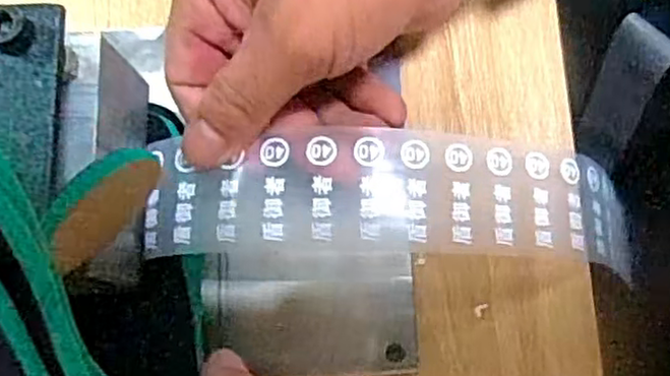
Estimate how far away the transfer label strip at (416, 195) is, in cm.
25.0
